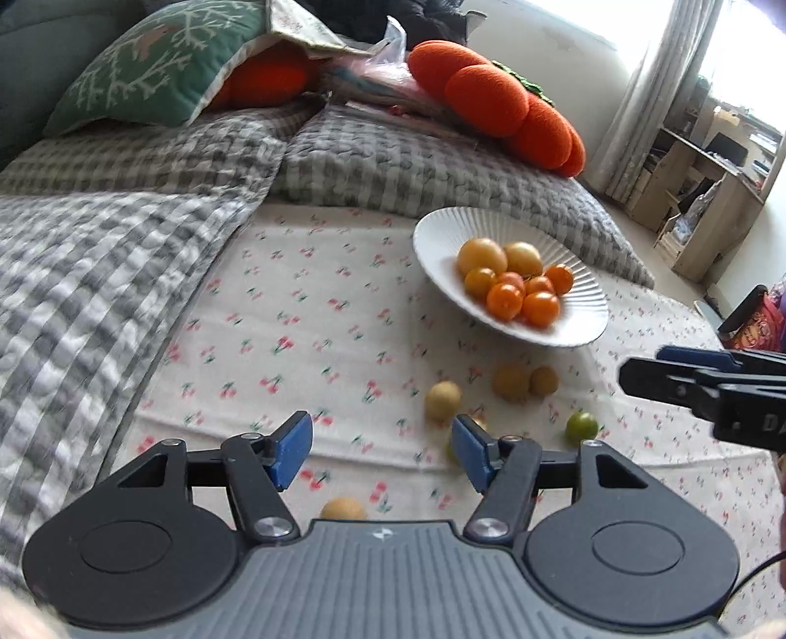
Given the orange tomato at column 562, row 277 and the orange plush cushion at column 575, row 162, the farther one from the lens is the orange plush cushion.
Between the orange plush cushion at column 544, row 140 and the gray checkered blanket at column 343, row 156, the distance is 32 centimeters.
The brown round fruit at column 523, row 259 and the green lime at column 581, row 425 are 18 centimeters apart.
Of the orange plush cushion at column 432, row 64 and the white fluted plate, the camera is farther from the orange plush cushion.
